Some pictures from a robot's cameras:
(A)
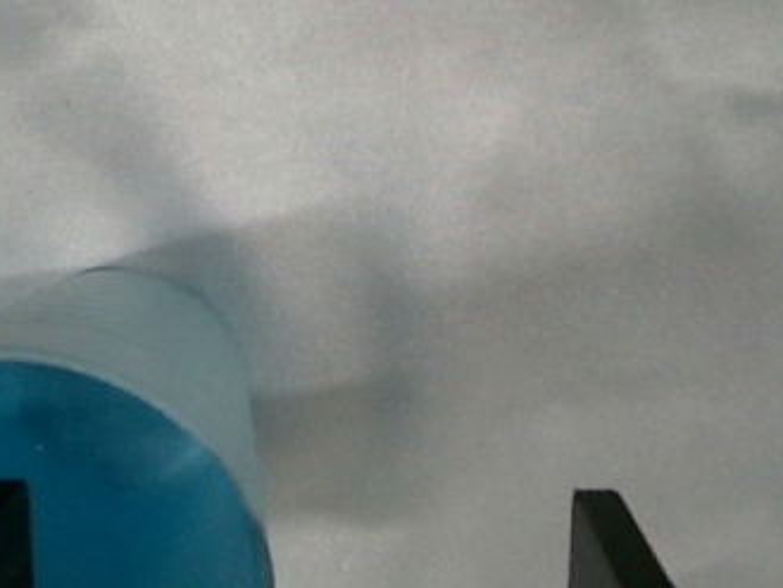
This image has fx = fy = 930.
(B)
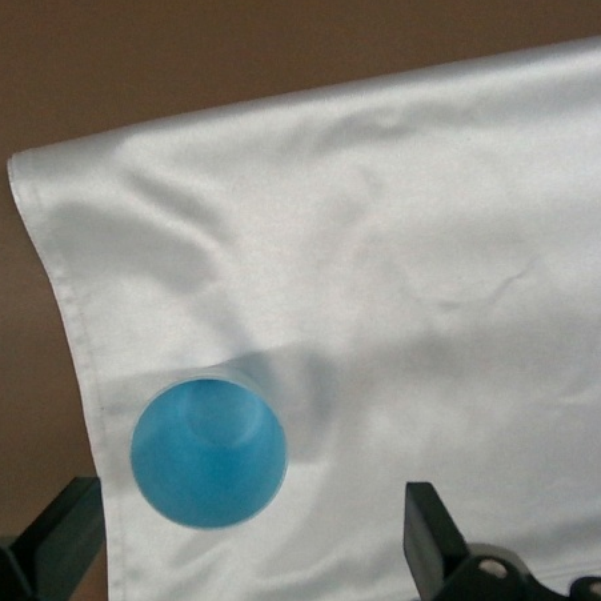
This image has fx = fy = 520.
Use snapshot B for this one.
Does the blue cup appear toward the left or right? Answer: Left.
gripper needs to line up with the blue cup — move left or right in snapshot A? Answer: Left.
